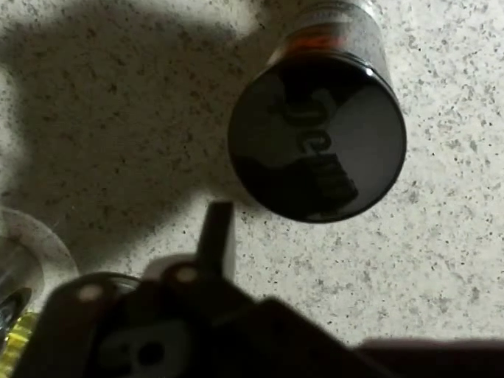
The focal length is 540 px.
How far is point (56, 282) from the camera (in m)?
0.560
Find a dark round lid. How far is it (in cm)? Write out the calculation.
Location: (318, 140)
Edge pixels: (228, 138), (405, 138)
Span in the image = 405 - 228 = 177 px
Actual span ≈ 7.5 cm
Distance from the camera = focal length · actual span / span in the image = 540 · 7.5 / 177 = 22.9 cm
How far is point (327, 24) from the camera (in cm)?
28.5
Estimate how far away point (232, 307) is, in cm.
9.9
